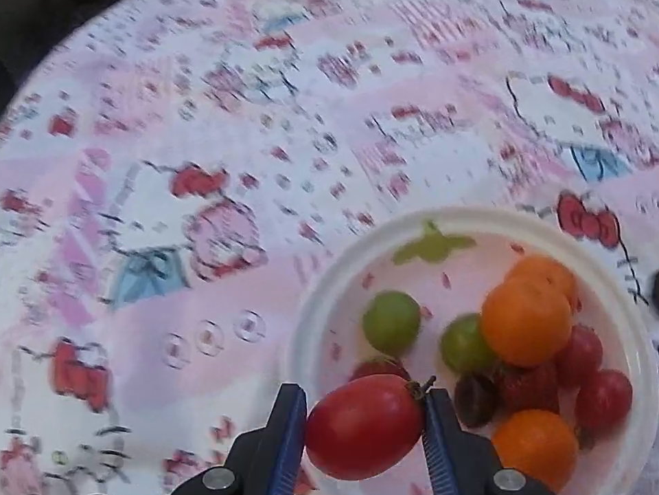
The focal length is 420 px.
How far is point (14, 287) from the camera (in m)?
0.21
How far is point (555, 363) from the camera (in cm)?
19.8
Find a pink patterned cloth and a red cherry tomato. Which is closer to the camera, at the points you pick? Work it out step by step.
Pink patterned cloth: at (151, 209), depth ≈ 26.3 cm
Red cherry tomato: at (364, 426), depth ≈ 10.7 cm
Compare the depths: 10.7 < 26.3
Answer: red cherry tomato
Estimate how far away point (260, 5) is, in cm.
45.3
